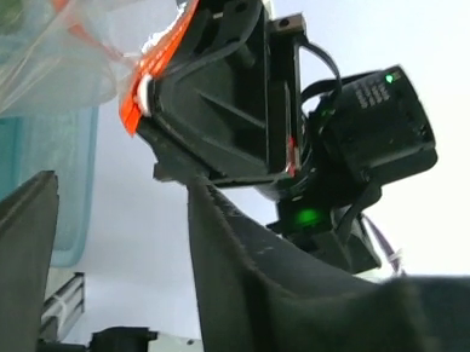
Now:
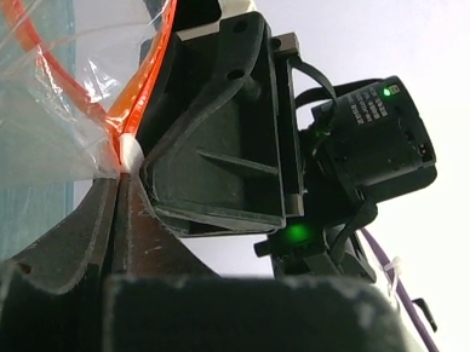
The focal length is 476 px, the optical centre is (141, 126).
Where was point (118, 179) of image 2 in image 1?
moved
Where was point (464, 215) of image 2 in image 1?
[465, 238]
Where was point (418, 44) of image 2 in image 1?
[425, 70]
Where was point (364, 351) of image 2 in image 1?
on the gripper
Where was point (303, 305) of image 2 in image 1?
on the gripper
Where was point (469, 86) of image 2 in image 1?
out of view
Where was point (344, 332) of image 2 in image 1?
on the gripper
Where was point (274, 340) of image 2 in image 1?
on the gripper
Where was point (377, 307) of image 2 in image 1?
on the gripper
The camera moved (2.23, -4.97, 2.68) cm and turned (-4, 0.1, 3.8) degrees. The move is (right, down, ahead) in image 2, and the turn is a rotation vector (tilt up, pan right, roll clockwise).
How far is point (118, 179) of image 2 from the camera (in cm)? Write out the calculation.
In image 1: it moved, so can't triangulate
Estimated depth ≈ 14.1 cm
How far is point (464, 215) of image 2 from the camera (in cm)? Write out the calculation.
In image 1: (465, 238)
Lens distortion: too large to triangulate
Estimated depth ≈ 76.3 cm
